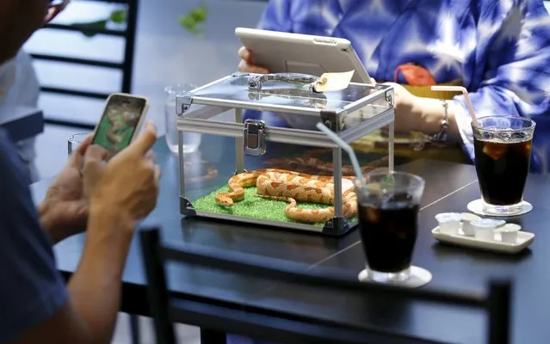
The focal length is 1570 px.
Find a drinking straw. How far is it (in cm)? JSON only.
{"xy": [347, 150], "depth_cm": 191.7}
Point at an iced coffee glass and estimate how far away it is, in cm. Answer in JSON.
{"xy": [389, 223], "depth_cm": 187.7}
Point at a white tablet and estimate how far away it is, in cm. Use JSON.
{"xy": [302, 53], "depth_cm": 238.1}
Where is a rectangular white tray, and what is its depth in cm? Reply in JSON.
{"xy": [485, 244], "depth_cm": 198.5}
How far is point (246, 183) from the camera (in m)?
2.235
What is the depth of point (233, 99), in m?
2.155
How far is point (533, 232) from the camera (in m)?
2.056
